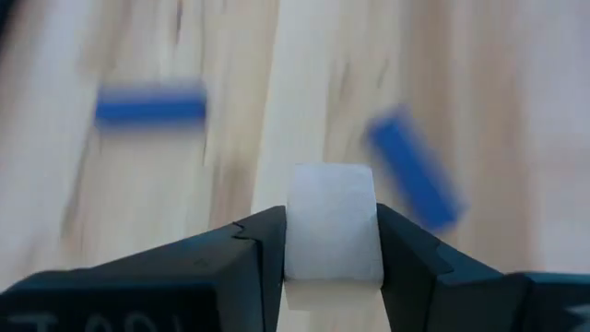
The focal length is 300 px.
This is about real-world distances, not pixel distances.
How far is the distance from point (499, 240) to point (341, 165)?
0.439 ft

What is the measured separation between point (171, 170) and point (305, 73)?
0.117 meters

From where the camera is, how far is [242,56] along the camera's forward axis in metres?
0.225

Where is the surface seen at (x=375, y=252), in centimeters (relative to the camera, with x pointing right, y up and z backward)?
(2.3, -2.5, -8.9)

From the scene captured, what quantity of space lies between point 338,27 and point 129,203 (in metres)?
0.197

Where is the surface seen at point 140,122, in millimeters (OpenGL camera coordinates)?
(-108, 32, -203)

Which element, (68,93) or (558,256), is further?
(68,93)

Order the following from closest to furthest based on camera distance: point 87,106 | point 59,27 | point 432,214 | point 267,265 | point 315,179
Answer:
point 267,265 < point 315,179 < point 432,214 < point 87,106 < point 59,27

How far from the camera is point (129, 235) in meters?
0.198

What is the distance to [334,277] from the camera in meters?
0.086

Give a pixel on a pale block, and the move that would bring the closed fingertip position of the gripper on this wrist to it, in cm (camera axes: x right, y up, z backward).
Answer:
(332, 221), offset (0.1, 0.2, 1.5)

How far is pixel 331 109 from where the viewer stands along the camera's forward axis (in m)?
0.208

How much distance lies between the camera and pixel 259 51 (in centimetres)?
22.5

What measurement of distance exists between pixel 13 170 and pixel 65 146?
0.136 feet

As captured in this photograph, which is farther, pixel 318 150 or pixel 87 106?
pixel 87 106

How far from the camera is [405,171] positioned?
7.03 inches

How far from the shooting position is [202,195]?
20.0cm

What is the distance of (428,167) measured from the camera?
17.8cm
